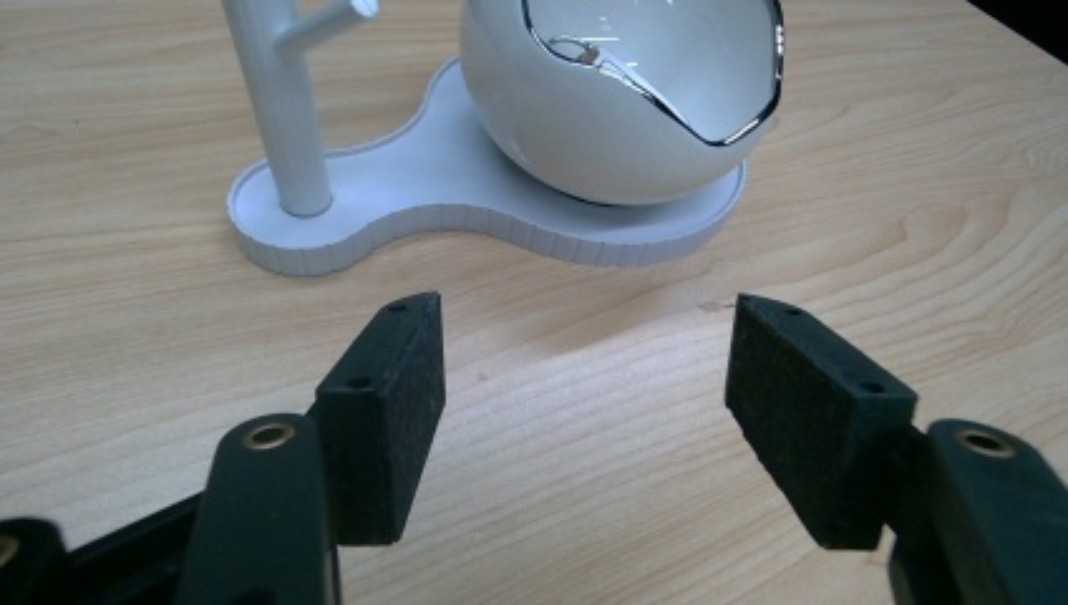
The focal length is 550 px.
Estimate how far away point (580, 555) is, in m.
0.17
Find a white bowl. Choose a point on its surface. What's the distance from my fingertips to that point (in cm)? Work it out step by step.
Where the fingertips would meet: pixel (580, 339), depth ≈ 11.4 cm
White bowl: pixel (625, 86), depth ≈ 17.1 cm
Forward = object depth − fingertip depth = 17.1 − 11.4 = 5.7 cm
Right of the fingertips ≈ 1.9 cm
Down from the fingertips ≈ -7.5 cm
Distance = √(forward² + right² + down²) = √(5.7² + 1.9² + (-7.5)²) = 9.6 cm
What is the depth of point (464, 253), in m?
0.24
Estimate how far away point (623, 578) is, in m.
0.17
